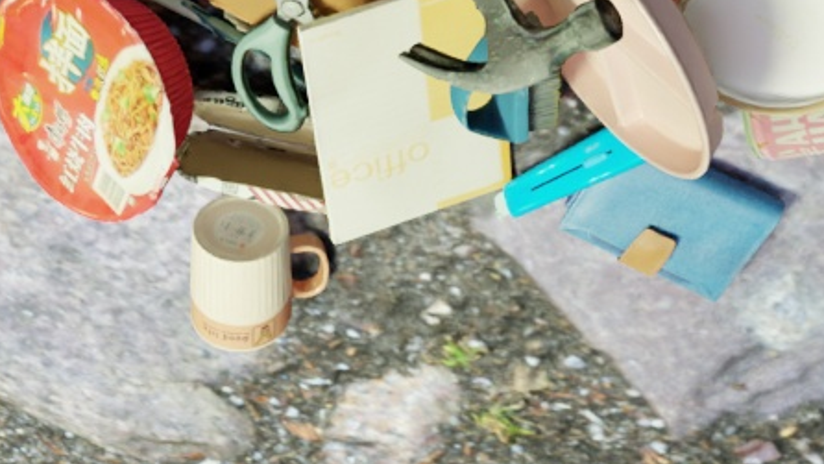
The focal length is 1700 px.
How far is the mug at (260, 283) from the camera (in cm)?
138.0
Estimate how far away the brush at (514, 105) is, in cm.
114.1
